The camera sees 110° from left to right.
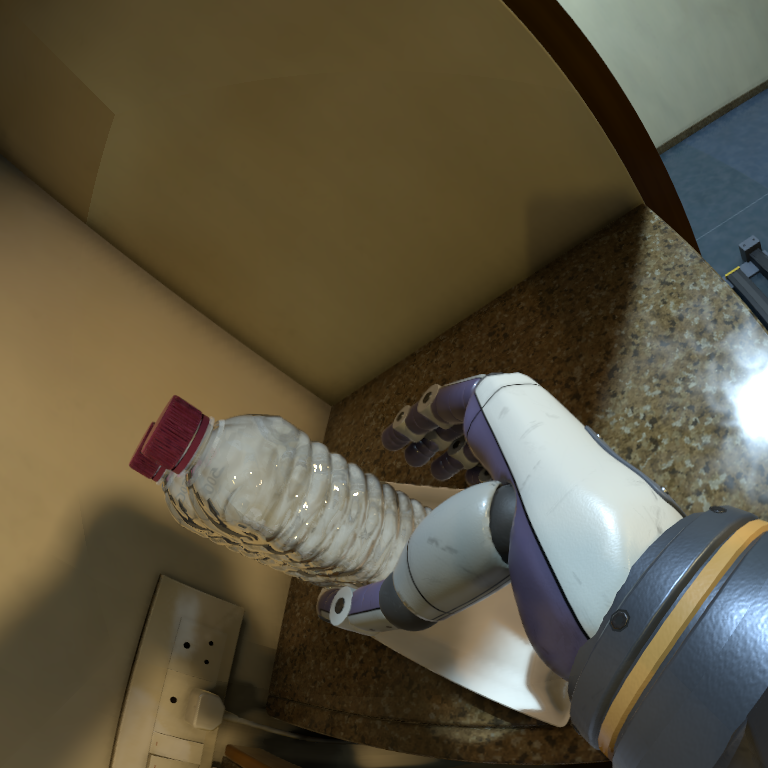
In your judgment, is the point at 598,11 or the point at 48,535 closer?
the point at 48,535

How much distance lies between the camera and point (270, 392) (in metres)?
0.50

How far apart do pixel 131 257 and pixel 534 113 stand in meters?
0.47

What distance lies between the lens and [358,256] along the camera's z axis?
39.8cm

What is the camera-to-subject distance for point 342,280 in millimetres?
421

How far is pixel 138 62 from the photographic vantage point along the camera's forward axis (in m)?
0.24

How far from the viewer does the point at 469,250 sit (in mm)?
379

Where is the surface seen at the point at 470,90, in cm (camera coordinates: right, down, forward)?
(7.3, -24.8, 26.7)

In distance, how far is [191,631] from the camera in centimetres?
27.9

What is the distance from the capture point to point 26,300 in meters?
0.29

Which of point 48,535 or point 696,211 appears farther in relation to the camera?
point 696,211

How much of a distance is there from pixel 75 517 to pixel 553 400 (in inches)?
14.49

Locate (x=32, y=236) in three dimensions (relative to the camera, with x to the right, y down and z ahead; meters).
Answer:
(-0.409, -0.172, 0.313)

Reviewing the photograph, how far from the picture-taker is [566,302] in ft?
1.06

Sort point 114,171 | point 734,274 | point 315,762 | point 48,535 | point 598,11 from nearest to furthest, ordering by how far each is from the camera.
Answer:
point 48,535, point 315,762, point 114,171, point 734,274, point 598,11

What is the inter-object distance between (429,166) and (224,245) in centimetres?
23.4

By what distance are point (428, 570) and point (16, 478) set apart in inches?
13.88

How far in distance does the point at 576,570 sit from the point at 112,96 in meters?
0.50

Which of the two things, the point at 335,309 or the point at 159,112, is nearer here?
the point at 159,112

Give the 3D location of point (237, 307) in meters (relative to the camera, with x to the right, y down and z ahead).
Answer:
(-0.179, -0.093, 0.459)

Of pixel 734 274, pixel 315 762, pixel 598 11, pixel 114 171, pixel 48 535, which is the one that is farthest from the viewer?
pixel 598 11

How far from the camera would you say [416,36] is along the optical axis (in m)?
0.24

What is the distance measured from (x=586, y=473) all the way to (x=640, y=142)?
1.552 feet
